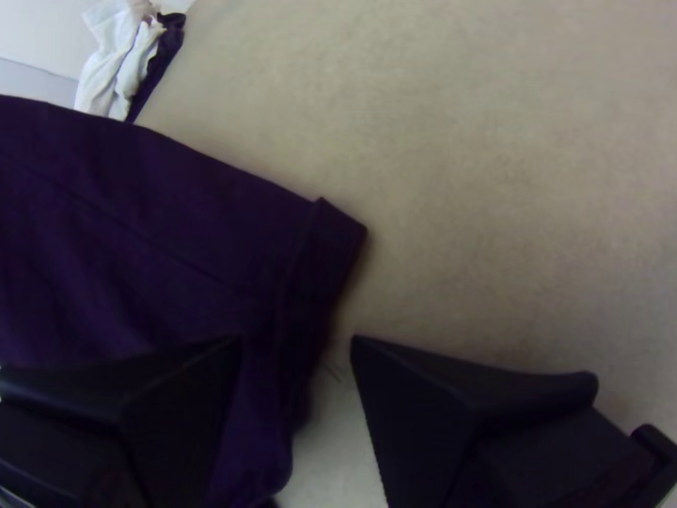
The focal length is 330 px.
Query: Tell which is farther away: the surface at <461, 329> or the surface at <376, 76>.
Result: The surface at <376, 76>
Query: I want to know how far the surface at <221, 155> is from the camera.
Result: 198 millimetres
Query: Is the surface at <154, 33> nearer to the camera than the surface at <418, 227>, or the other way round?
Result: The surface at <418, 227>
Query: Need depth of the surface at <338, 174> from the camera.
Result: 136 millimetres
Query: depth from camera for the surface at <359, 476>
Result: 103 millimetres
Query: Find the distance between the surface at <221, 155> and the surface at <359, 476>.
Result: 198 millimetres
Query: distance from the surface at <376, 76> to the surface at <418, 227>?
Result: 76 millimetres
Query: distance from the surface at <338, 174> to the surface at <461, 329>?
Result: 80 millimetres
